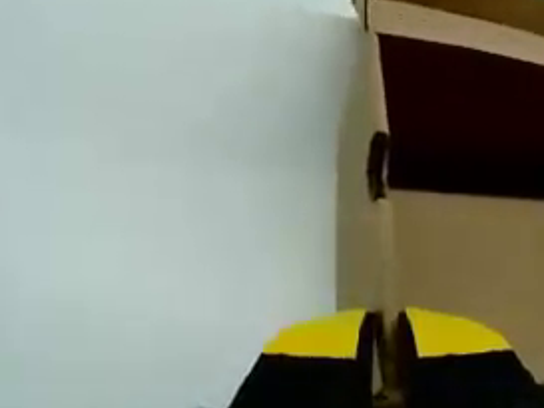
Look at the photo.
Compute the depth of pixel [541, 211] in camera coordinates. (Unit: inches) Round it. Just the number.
8
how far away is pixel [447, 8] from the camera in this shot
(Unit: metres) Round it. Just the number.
0.29
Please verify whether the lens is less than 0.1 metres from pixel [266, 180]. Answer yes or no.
no
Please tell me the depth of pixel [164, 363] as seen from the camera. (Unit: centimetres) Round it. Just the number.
19
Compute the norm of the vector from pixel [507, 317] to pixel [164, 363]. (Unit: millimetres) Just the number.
168
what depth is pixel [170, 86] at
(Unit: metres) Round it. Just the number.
0.28
